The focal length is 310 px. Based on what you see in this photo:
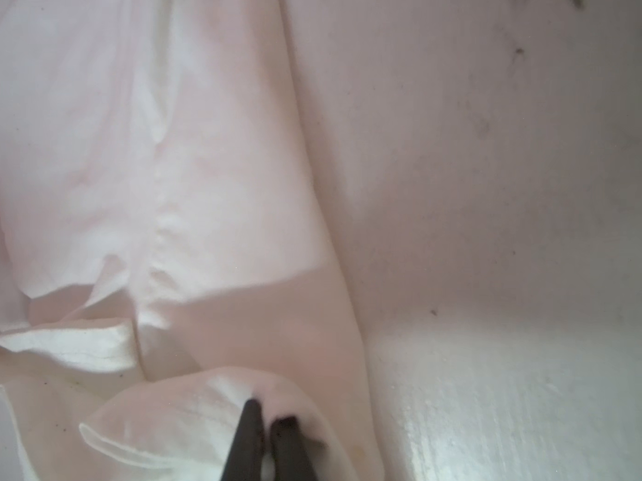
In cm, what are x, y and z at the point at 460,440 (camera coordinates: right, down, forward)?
(4.8, 6.7, 12.3)

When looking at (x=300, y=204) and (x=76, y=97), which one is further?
(x=76, y=97)

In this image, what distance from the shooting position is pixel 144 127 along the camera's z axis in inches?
5.38

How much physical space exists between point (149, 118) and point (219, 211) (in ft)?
0.190

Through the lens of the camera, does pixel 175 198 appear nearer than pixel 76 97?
Yes

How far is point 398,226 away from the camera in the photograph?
12.2 cm

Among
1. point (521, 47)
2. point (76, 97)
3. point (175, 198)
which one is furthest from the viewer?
point (76, 97)

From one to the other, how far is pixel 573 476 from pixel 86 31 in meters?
0.277

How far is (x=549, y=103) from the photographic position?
0.353 ft

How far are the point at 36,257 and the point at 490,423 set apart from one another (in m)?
0.258

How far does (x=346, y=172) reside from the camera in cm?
12.4

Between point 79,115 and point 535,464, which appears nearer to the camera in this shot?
point 535,464

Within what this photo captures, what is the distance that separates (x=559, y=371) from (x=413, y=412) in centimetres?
4.7

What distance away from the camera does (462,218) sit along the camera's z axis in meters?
0.116

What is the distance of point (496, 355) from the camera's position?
0.117 metres

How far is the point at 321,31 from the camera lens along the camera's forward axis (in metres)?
0.122

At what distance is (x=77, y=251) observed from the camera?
0.166 metres

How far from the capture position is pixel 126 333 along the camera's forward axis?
0.488ft

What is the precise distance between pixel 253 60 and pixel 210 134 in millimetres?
32

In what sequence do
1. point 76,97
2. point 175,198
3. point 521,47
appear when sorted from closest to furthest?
point 521,47
point 175,198
point 76,97

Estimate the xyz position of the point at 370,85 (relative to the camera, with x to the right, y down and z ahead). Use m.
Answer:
(0.017, -0.054, 0.120)

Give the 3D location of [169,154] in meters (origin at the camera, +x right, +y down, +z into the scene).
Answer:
(-0.070, -0.037, 0.132)

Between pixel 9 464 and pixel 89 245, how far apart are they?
231 millimetres
